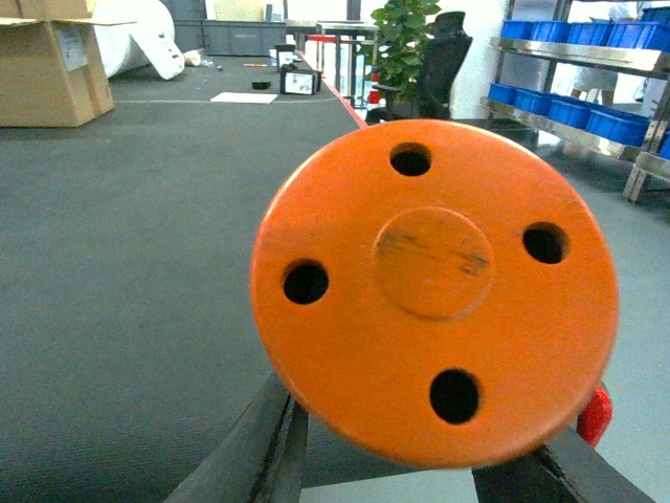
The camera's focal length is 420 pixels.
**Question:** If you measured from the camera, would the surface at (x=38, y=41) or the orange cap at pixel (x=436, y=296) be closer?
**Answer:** the orange cap at pixel (x=436, y=296)

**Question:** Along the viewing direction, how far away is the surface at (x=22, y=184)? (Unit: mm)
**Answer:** around 758 millimetres

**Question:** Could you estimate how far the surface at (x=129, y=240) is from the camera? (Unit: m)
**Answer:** around 0.588 metres

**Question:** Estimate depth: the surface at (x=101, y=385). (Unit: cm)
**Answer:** around 36.7 centimetres

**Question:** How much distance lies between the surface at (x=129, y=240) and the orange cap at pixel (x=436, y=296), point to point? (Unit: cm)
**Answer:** around 60.5 centimetres

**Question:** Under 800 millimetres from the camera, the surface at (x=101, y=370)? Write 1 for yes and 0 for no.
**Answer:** 1

